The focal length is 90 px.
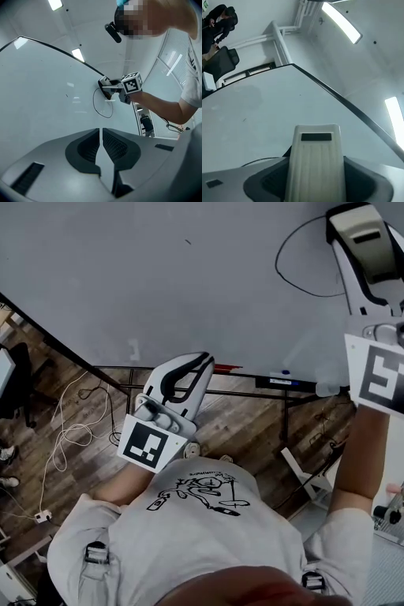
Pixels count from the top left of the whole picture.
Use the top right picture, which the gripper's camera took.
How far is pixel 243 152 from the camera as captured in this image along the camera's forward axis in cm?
13.6

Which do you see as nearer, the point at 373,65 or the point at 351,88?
the point at 373,65

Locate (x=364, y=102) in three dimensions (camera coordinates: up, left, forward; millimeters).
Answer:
(4, -1319, 1637)

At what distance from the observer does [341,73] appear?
208.8 cm

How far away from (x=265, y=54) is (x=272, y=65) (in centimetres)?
41.9

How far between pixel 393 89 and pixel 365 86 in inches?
22.17

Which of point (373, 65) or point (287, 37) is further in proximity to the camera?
point (287, 37)

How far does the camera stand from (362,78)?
61.98 inches

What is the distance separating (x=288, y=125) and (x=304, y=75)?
267 mm

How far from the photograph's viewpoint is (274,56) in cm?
259.2

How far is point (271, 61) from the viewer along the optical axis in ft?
8.63

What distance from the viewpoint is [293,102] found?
0.24 metres

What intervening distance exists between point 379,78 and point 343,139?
5.706 ft

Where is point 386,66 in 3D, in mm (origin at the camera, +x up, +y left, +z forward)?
(637, -1336, 1054)

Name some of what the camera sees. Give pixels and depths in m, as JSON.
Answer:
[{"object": "eraser", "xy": [314, 179], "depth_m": 0.056}]

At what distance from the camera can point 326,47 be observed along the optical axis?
2.32 m

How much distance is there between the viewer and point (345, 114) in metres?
0.18

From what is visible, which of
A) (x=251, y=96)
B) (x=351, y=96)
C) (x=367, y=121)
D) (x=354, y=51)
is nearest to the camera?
(x=367, y=121)
